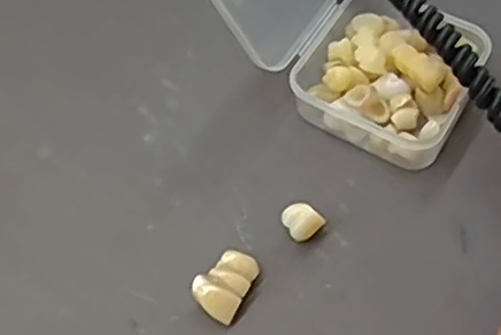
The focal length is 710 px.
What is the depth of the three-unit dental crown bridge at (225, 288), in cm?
20.6
